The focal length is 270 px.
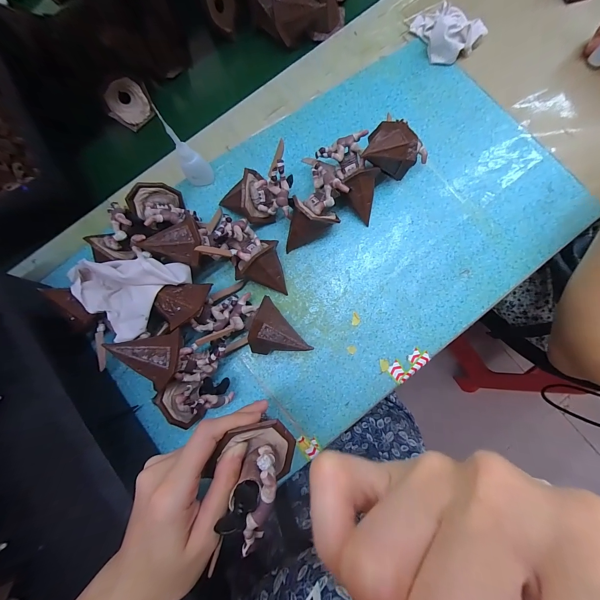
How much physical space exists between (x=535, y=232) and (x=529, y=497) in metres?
0.390

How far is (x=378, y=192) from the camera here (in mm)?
362

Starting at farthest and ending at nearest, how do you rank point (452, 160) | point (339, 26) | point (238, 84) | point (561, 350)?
point (238, 84), point (339, 26), point (452, 160), point (561, 350)

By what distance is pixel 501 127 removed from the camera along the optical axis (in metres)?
0.365

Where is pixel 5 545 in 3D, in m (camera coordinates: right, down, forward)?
(-0.330, 0.276, 0.300)

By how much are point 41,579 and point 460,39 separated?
0.832 metres

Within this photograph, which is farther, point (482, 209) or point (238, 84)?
point (238, 84)

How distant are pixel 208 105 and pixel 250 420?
1.614 ft

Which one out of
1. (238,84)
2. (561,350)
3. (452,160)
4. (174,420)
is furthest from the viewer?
(238,84)

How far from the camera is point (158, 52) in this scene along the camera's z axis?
1.291ft

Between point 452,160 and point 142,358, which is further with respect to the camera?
point 452,160

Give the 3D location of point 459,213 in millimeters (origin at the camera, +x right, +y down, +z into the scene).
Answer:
(211, -115, 353)

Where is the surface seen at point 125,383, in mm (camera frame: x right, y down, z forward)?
(-220, 105, 336)

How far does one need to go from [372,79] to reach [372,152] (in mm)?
172

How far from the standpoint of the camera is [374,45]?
39.1 centimetres

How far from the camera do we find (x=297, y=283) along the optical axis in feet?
1.149

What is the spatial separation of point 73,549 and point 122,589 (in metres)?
0.265

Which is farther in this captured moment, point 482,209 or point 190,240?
point 482,209

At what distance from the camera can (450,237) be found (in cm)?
35.0

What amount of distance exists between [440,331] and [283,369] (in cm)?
20.3

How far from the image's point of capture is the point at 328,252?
35.3 cm

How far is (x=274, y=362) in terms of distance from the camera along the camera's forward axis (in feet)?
1.103

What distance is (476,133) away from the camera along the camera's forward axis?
0.366 meters
